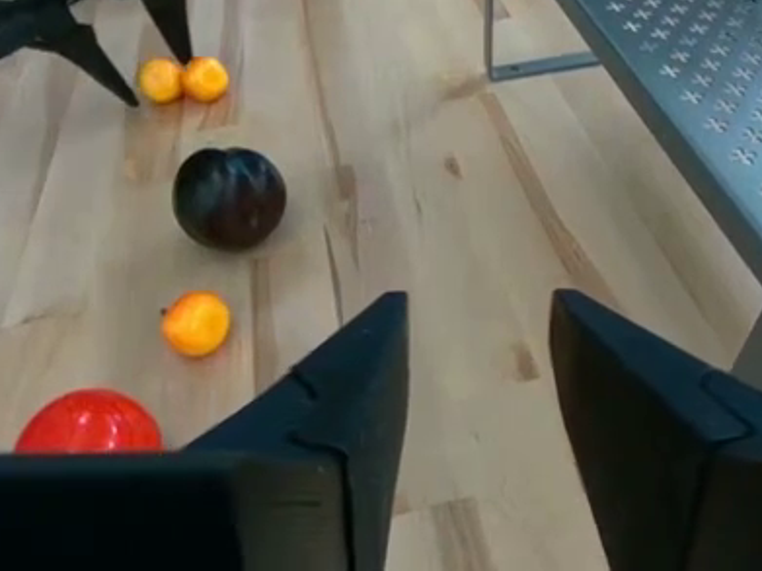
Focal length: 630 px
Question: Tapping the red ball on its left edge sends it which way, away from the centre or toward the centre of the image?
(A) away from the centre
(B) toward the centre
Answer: B

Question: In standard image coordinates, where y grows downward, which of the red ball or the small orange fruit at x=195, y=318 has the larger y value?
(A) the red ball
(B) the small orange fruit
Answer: A

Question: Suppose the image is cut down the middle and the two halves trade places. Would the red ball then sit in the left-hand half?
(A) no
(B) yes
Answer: A

